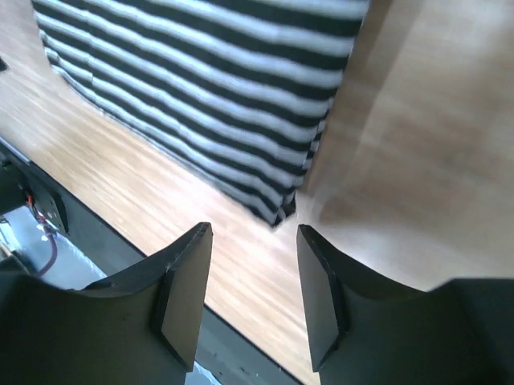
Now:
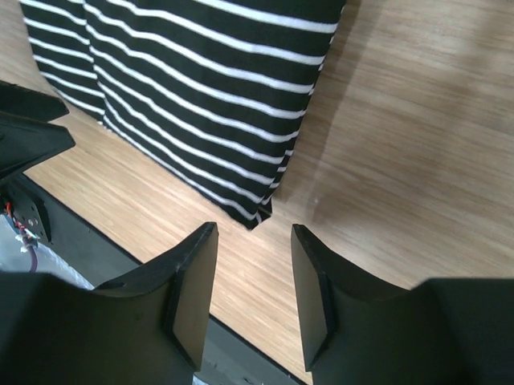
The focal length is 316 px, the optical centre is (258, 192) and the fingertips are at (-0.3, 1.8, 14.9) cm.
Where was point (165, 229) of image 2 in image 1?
[169, 230]
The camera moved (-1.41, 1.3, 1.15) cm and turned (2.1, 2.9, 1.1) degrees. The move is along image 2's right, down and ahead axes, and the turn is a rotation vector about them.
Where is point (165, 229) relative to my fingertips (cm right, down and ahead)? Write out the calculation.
In image 1: (169, 230)
Lens distortion: small
Corrected for the turn = (169, 230) rotated by (-2.1, -2.9, -1.1) degrees = (152, 244)
Disparity in y = 244 - 229 = 15 px
Pixels from centre = 244 - 192 = 52 px
Depth = (focal length · move down - pixels from centre · move ahead) / disparity = (316 · 1.3 - 52 · 1.15) / 15 = (410.8 - 59.8) / 15 = 351 / 15 = 23.4 cm
Right of the camera = (x - centre x) · depth / focal length = (165 - 258) · 23.4 / 316 = -6.9 cm
Down from the camera = (y - centre y) · depth / focal length = (229 - 192) · 23.4 / 316 = 2.7 cm
From the fingertips = (right, down, depth) - fingertips = (-6.9, 2.7, 23.4) - (-0.3, 1.8, 14.9) = (-6.6, 0.9, 8.5) cm
Between the fingers? no
